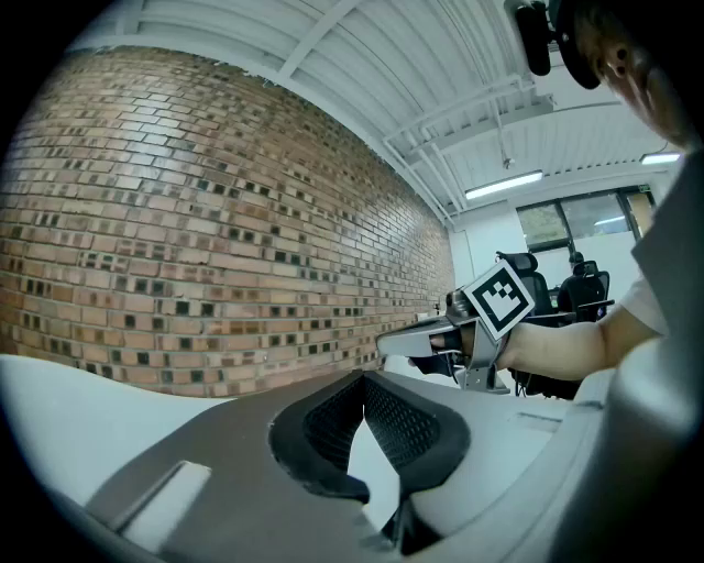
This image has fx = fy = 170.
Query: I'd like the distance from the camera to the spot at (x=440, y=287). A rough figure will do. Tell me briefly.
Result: The spot at (x=440, y=287) is at a depth of 211 cm.
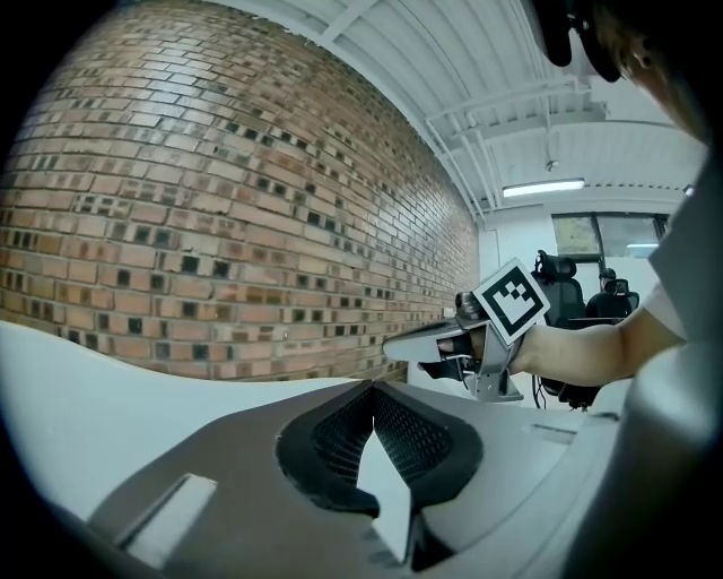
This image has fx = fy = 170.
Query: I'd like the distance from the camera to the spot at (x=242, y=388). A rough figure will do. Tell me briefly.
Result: The spot at (x=242, y=388) is at a depth of 38 cm.
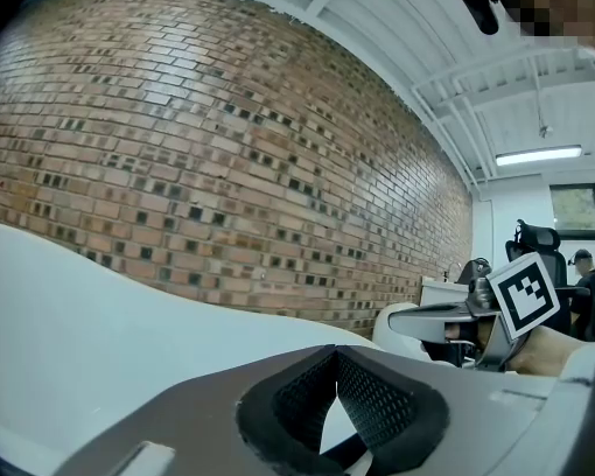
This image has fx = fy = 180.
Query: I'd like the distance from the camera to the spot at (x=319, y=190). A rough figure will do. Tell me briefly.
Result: The spot at (x=319, y=190) is at a depth of 84 cm.
